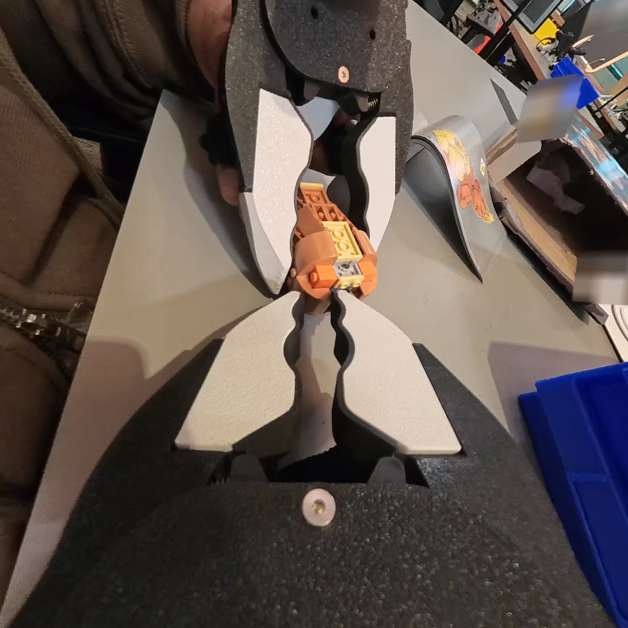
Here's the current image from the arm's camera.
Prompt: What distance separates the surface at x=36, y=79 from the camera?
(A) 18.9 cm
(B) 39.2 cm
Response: (A)

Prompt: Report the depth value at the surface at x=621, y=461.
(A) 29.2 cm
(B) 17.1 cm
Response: (B)

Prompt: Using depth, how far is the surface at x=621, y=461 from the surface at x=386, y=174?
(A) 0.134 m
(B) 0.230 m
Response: (B)

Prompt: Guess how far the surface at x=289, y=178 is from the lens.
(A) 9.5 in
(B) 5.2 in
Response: (B)

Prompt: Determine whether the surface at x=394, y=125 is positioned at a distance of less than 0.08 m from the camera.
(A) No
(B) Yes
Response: (A)

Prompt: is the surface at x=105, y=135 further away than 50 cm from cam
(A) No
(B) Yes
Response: (A)

